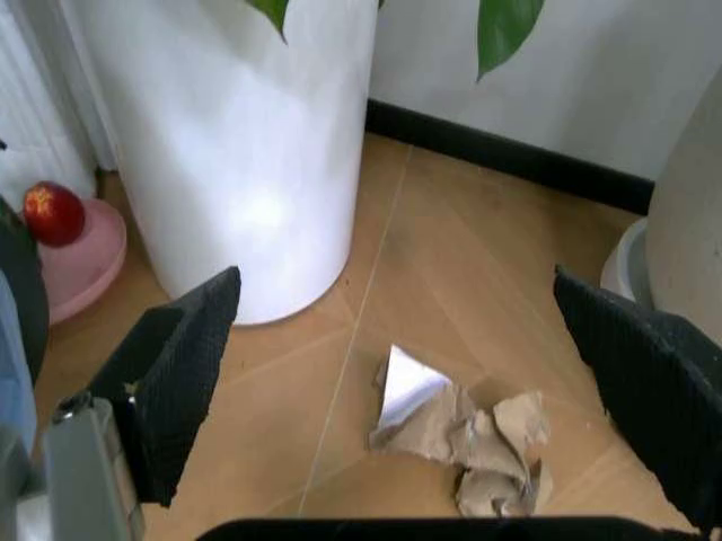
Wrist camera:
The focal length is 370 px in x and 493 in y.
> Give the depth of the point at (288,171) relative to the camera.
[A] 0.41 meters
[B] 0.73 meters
[A] 0.41 meters
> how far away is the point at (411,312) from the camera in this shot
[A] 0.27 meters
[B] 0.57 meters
[B] 0.57 meters
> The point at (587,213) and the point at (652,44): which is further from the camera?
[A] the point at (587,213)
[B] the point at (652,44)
[A] the point at (587,213)
